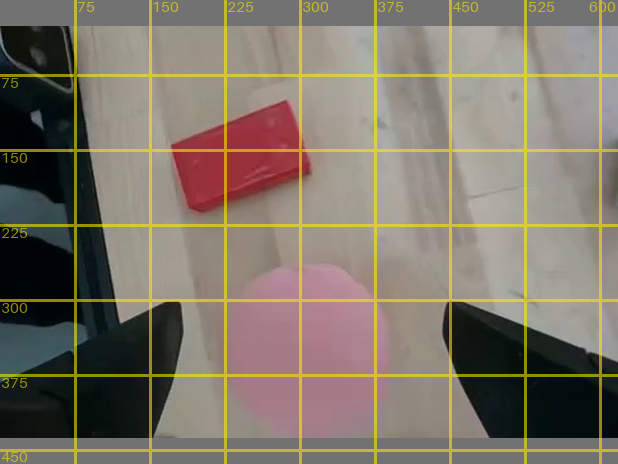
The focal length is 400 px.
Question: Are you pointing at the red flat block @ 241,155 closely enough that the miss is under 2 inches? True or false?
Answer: true

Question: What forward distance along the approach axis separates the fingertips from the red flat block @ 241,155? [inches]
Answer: 3.8 inches

